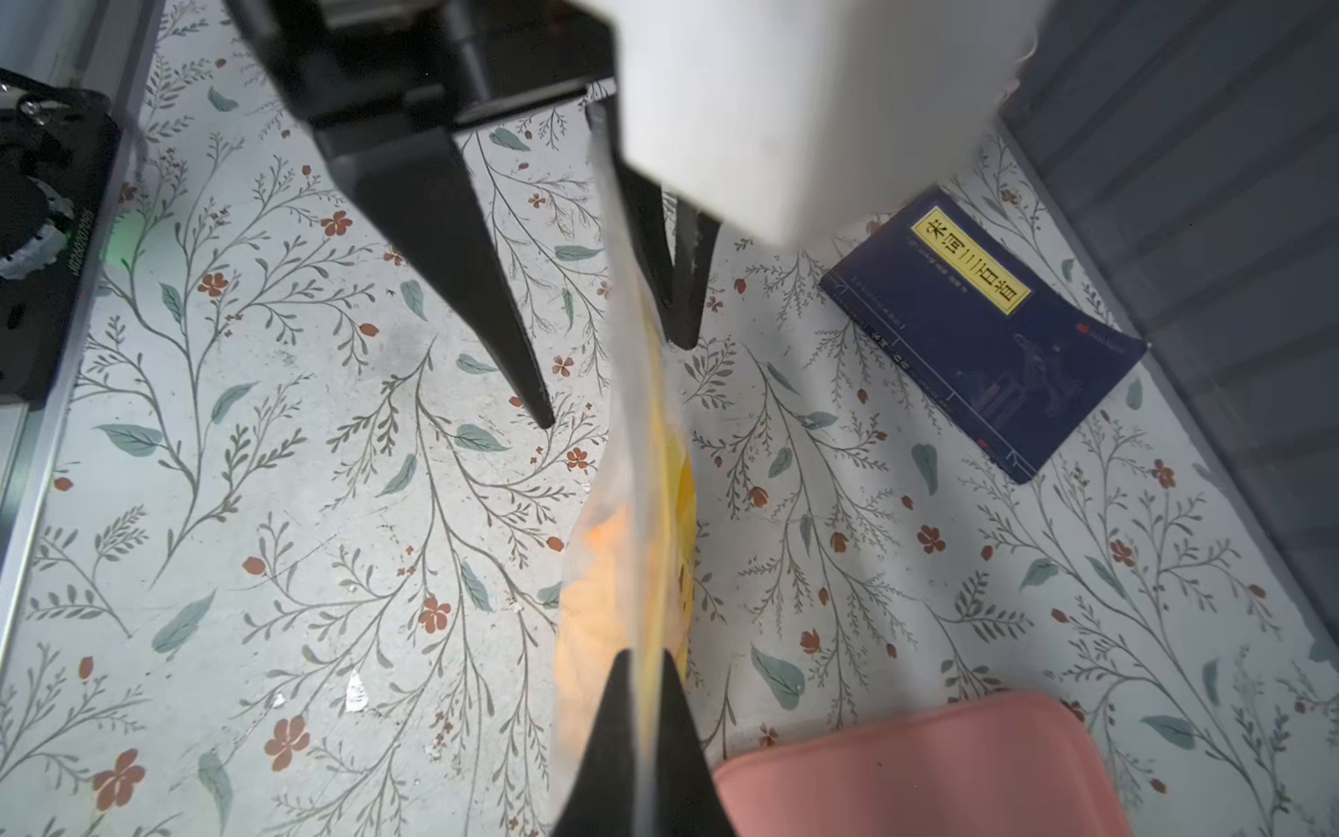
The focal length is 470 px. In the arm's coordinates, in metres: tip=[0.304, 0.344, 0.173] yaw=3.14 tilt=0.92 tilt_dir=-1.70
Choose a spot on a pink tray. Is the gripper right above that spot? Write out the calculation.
Pink tray: at (983, 768)
Where the gripper would land: (652, 678)
Gap right in the image ≈ 0.197 m
Gap up in the image ≈ -0.045 m
Image right, in the arm's axes = (cos(yaw), sin(yaw)) = (cos(3.14), sin(3.14)) = (-1.000, 0.002)
Image up, in the arm's axes = (-sin(yaw), cos(yaw)) = (-0.002, -1.000)
Move = gap right × image right + gap up × image up = 0.197 × (-1.000, 0.002) + (-0.045) × (-0.002, -1.000) = (-0.197, 0.045) m
Goal = tip + move = (0.304, 0.344) + (-0.197, 0.045) = (0.107, 0.389) m
Length of the move = √((-0.197)² + 0.045²) = 0.202 m
Lined up (within 0.02 m)? 0.202 ≥ 0.02, so no
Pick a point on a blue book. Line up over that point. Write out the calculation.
Blue book: at (1011, 358)
Where the gripper would land: (652, 678)
Gap right in the image ≈ 0.270 m
Gap up in the image ≈ 0.175 m
Image right, in the arm's axes = (cos(yaw), sin(yaw)) = (cos(3.14), sin(3.14)) = (-1.000, 0.002)
Image up, in the arm's axes = (-sin(yaw), cos(yaw)) = (-0.002, -1.000)
Move = gap right × image right + gap up × image up = 0.270 × (-1.000, 0.002) + 0.175 × (-0.002, -1.000) = (-0.270, -0.174) m
Goal = tip + move = (0.304, 0.344) + (-0.270, -0.174) = (0.034, 0.170) m
Length of the move = √((-0.270)² + (-0.174)²) = 0.321 m
Lined up to begin with (within 0.02 m)? 0.321 ≥ 0.02, so no
